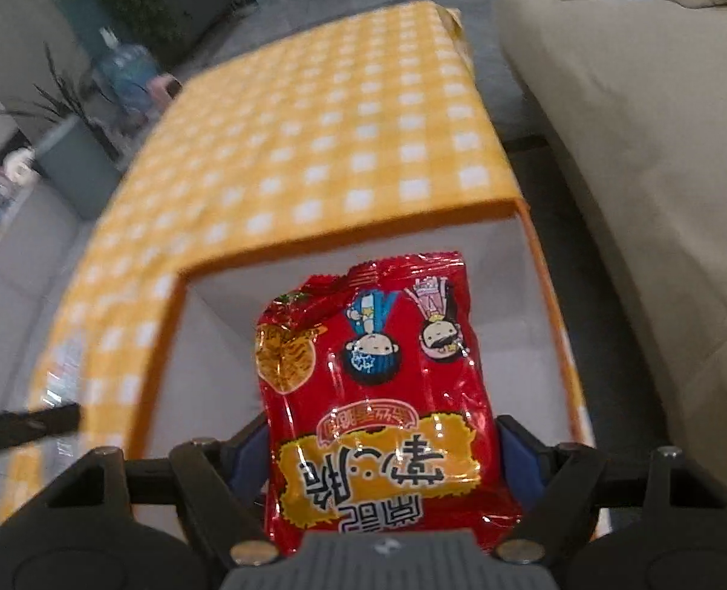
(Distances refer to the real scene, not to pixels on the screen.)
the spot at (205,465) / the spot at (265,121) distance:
0.631 meters
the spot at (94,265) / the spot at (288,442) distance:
0.586 meters
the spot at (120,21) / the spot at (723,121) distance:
3.122 meters
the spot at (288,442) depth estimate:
0.115 meters
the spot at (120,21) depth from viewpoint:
2.203 meters
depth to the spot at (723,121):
0.367 meters
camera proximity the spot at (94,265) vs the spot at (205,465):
The spot at (205,465)
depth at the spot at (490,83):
1.329 meters
